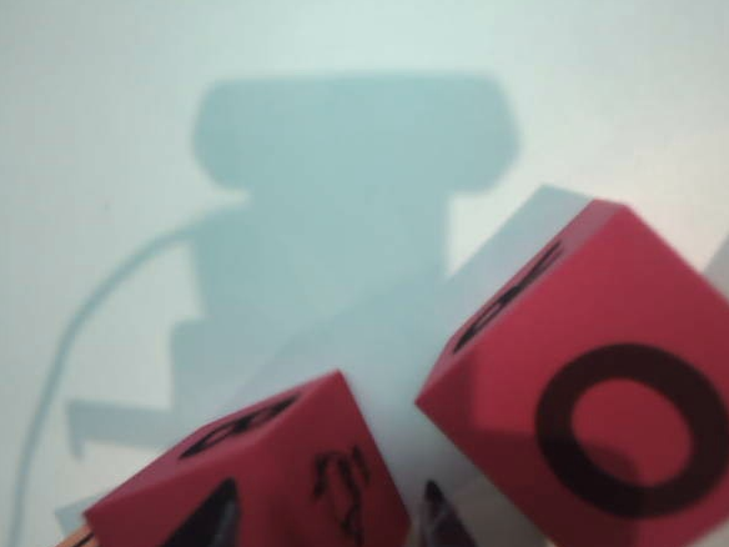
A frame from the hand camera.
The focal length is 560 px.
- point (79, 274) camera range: 18.7 cm
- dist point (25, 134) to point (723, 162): 19.8 cm
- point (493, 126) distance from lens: 14.1 cm
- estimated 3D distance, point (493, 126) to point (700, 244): 5.6 cm
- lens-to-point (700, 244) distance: 13.1 cm
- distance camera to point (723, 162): 12.7 cm
